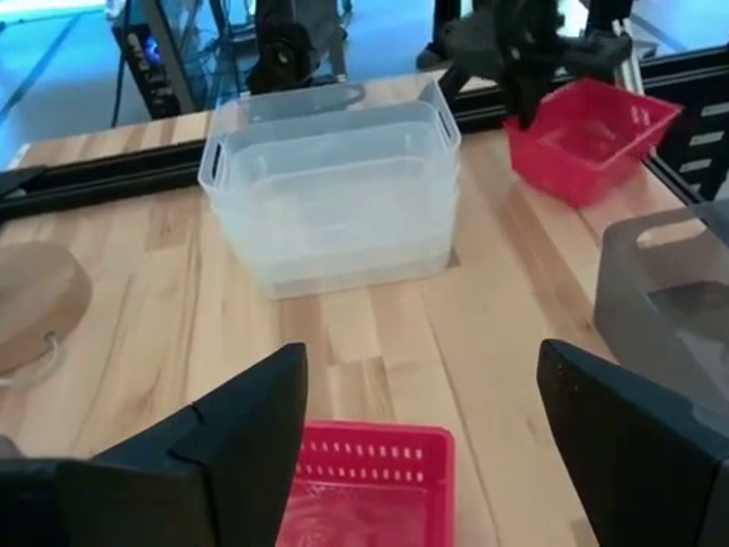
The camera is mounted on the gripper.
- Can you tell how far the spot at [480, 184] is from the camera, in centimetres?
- 52.7 centimetres
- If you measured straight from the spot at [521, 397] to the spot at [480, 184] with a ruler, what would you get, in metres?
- 0.257 metres
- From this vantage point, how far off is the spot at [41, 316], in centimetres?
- 42.2 centimetres
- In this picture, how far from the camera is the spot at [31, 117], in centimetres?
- 278.2 centimetres
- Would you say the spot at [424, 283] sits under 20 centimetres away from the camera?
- No
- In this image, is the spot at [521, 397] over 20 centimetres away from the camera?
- Yes
